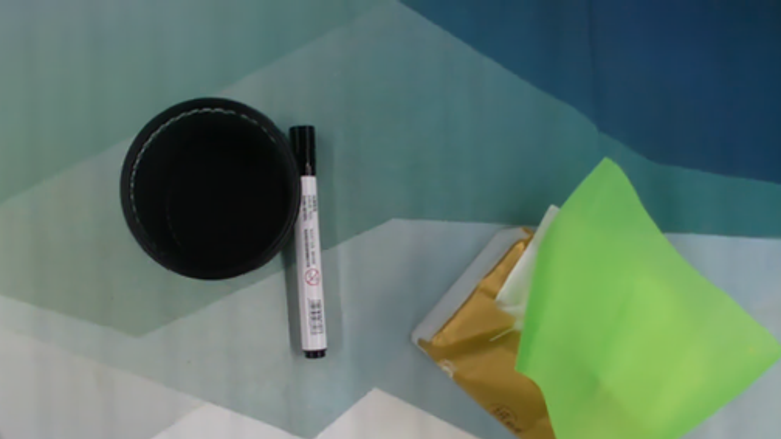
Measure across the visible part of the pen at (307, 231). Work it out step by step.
Actual size ~ 14.2 cm
Edge pixels: (302, 126), (314, 357)
Apparent size = sqrt((314 - 302)**2 + (357 - 126)**2) = 231 px
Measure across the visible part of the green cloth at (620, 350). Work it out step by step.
Actual size ~ 12.9 cm
Edge pixels: (538, 259), (691, 428)
Apparent size = sqrt((691 - 538)**2 + (428 - 259)**2) = 228 px
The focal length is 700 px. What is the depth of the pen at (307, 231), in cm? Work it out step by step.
Depth = focal length * actual size / apparent size = 700 * 14.2 / 231 = 43.0 cm
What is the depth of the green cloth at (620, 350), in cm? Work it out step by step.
Depth = focal length * actual size / apparent size = 700 * 12.9 / 228 = 39.6 cm
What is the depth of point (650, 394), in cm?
39.0
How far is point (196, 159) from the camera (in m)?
0.439
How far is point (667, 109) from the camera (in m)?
0.447
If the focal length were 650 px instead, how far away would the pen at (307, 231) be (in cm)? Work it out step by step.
Depth = focal length * actual size / apparent size = 650 * 14.2 / 231 = 40.0 cm
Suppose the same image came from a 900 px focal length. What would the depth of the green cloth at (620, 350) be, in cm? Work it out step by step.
Depth = focal length * actual size / apparent size = 900 * 12.9 / 228 = 50.9 cm
